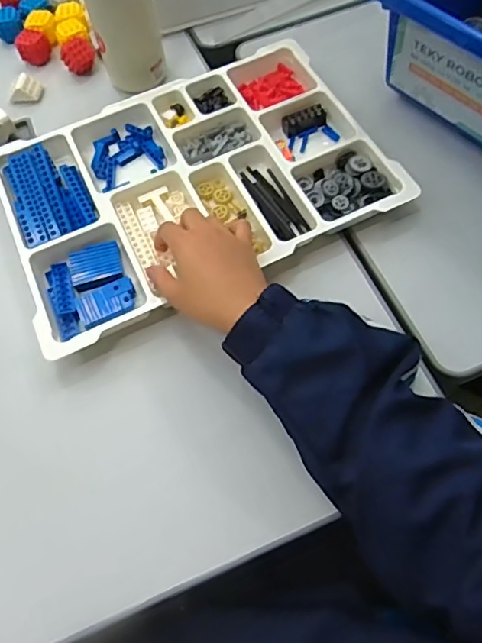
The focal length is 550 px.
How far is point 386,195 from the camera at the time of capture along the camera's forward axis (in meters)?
0.54

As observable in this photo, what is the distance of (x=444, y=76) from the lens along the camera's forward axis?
529 millimetres

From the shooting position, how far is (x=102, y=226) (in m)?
0.53

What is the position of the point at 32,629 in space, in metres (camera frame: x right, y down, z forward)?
(-0.169, 0.249, 0.466)

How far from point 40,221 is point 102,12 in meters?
0.23

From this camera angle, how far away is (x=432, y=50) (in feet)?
1.71

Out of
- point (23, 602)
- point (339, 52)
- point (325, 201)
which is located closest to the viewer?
point (23, 602)

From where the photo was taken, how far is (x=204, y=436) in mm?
505

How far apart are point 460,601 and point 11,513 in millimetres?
360

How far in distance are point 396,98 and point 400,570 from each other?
494 mm

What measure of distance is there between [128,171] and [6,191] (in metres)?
0.13

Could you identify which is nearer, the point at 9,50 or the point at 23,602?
the point at 23,602

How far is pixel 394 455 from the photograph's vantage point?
0.38 metres

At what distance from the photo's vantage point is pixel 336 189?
1.792 feet

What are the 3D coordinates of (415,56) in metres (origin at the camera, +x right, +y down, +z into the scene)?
(0.176, -0.267, 0.540)

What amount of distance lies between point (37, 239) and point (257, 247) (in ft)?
0.70

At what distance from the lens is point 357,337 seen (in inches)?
15.67

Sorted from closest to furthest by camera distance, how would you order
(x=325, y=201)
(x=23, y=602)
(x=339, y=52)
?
(x=23, y=602) < (x=325, y=201) < (x=339, y=52)

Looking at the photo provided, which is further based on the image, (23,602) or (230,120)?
(230,120)

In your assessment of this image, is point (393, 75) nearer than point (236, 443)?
No

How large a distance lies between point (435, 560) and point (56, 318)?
1.159 feet

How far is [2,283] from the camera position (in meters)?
0.53

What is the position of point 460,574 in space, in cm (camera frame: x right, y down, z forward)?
(13.9, 15.9, 35.8)
